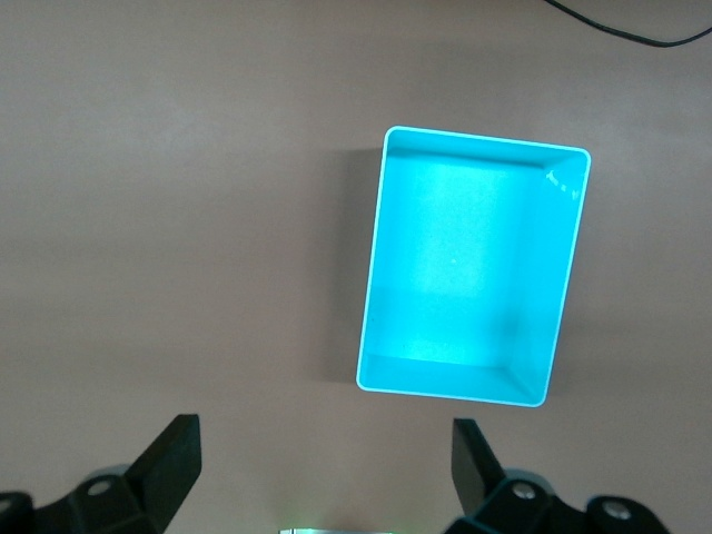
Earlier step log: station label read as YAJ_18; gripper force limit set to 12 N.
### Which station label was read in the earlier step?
The station label read in the earlier step was YAJ_18.

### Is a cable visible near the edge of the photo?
Yes, a cable is visible near the edge of the photo.

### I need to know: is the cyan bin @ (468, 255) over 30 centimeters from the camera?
yes

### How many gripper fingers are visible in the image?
Two gripper fingers.

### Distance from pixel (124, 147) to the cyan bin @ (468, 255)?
Roughly 50.5 centimeters in a straight line.

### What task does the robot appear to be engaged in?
Possibly approaching an empty container.

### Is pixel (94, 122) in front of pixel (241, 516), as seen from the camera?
yes

